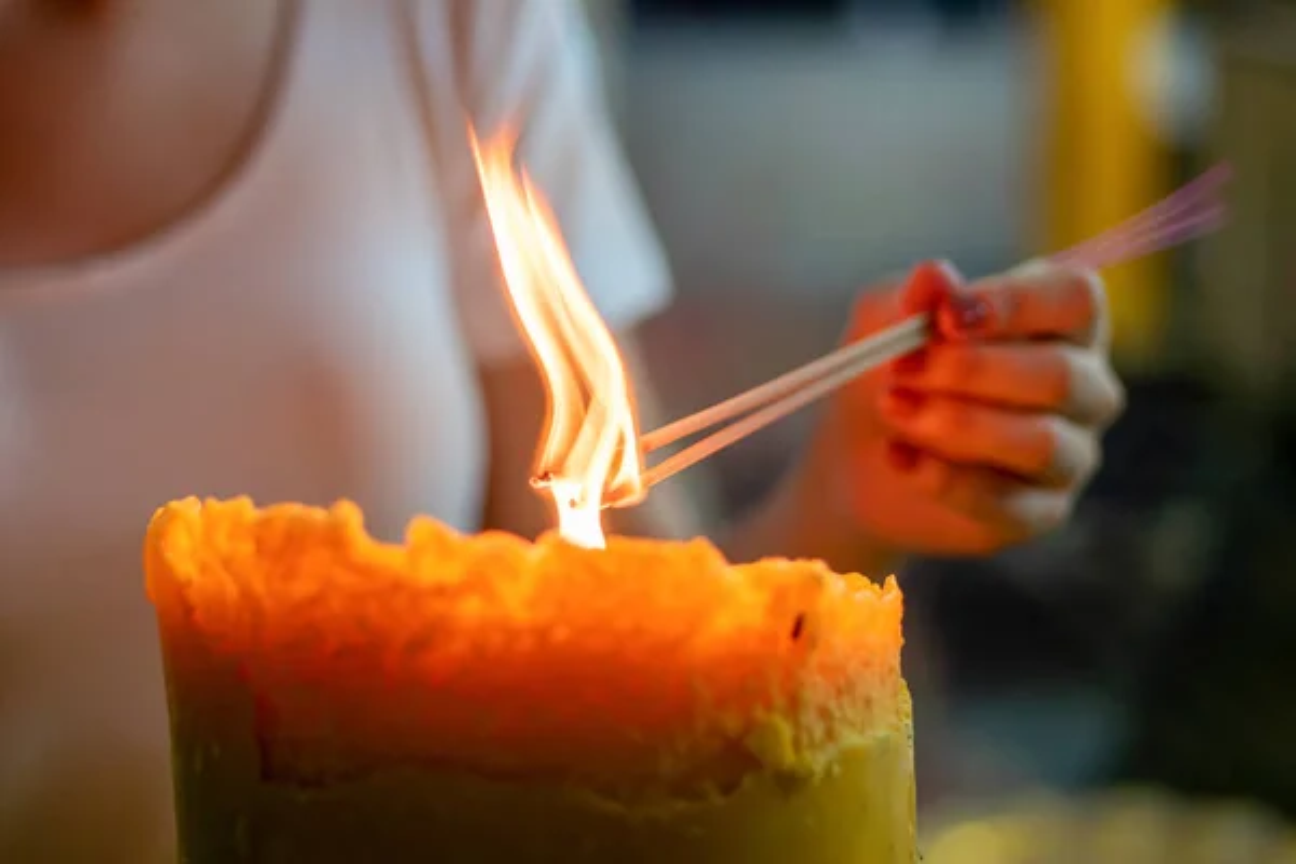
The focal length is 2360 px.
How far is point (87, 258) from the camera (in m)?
0.953
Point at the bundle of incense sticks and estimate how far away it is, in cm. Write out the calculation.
Location: (919, 333)
Endpoints: (608, 502), (1225, 182)
Span in the image = √((1225 - 608)² + (502 - 182)²) = 695 px
Actual span ≈ 24.0 cm
Depth = focal length × actual span / span in the image = 2360 × 24.0 / 695 = 81.5 cm
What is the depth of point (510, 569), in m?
0.628
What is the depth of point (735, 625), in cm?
62.7
